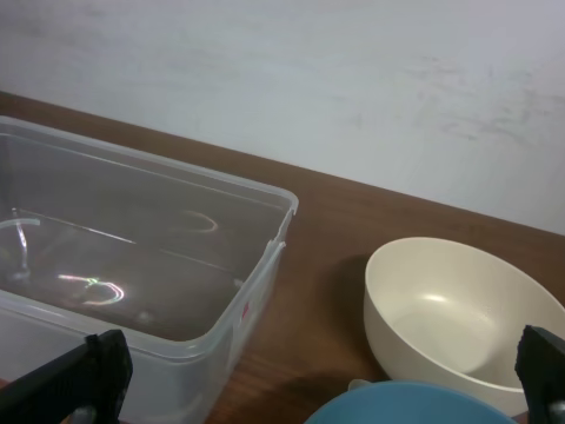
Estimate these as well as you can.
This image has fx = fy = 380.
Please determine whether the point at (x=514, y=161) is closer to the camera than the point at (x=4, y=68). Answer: yes
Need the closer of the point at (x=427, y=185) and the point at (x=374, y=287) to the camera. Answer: It looks like the point at (x=374, y=287) is nearer.
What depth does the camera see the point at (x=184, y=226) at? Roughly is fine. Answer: Its depth is about 37 cm.
